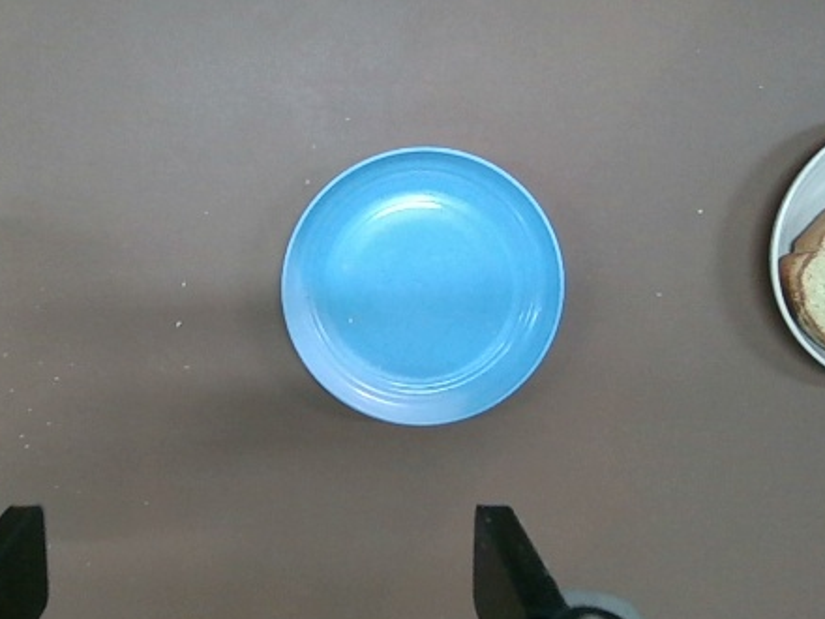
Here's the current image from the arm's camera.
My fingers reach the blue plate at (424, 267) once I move nine centimetres to the right, one centimetre up and thirty-seven centimetres forward.
